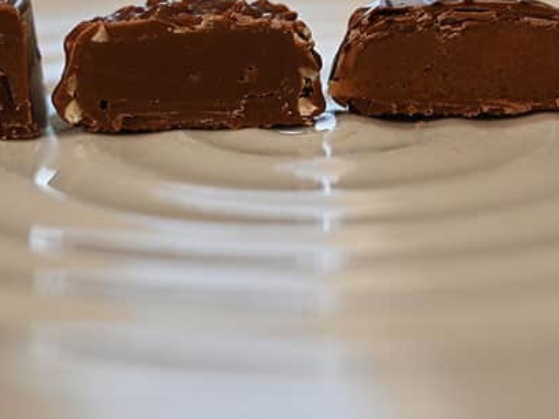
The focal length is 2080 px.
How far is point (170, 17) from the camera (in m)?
0.232
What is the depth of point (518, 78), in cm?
23.6
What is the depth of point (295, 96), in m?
0.232
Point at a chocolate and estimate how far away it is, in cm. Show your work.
Position in the image: (190, 66)
Endpoints: (62, 73), (319, 63)
Size in pixels = sqrt((319 - 62)^2 + (73 - 63)^2) = 257 px
Real size: about 2.9 cm
Distance from the camera = focal length * real size / size in pixels = 2080 * 2.9 / 257 = 23.5 cm
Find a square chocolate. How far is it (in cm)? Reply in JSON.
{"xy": [459, 58], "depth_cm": 23.5}
